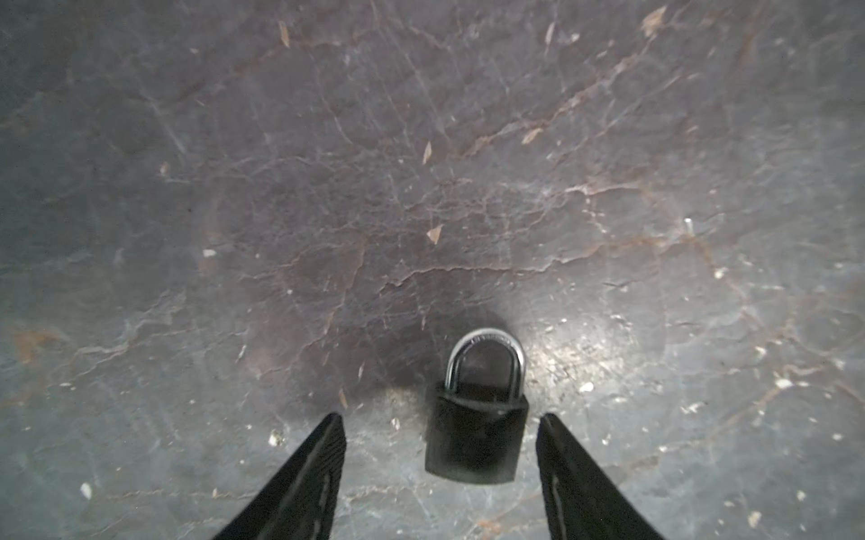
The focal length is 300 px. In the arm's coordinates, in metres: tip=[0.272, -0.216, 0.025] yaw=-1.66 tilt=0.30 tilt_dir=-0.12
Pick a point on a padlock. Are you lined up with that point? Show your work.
Padlock: pixel (479, 415)
Spot straight below the gripper: (435, 418)
Gap right in the image ~ 0.014 m
Gap up in the image ~ 0.003 m
Image right, in the arm's axes = (cos(yaw), sin(yaw)) = (cos(-1.66), sin(-1.66)) = (-0.089, -0.996)
Image up, in the arm's axes = (-sin(yaw), cos(yaw)) = (0.996, -0.089)
Move = gap right * image right + gap up * image up = 0.014 * (-0.089, -0.996) + 0.003 * (0.996, -0.089) = (0.002, -0.014) m
New position = tip + move = (0.272, -0.216) + (0.002, -0.014) = (0.274, -0.230) m
Length of the move = sqrt(0.002**2 + (-0.014)**2) = 0.014 m
Lined up (within 0.02 m)? 0.014 < 0.02, so yes
